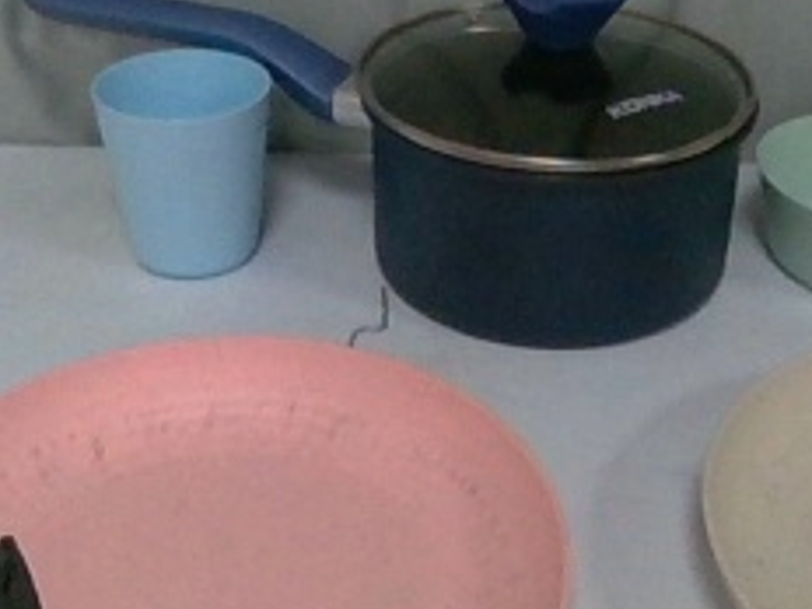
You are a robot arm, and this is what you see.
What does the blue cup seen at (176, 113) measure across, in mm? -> Probably around 65 mm.
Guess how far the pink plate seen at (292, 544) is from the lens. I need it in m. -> The camera is 0.471 m from the pink plate seen at (292, 544).
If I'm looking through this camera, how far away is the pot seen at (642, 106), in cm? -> 56.3 cm, roughly.
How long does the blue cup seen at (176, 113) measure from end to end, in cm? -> Estimated 10.3 cm.
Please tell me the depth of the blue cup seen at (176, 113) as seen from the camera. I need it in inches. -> 25.0 in from the camera.
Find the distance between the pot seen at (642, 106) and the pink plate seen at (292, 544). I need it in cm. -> Just about 22.4 cm.
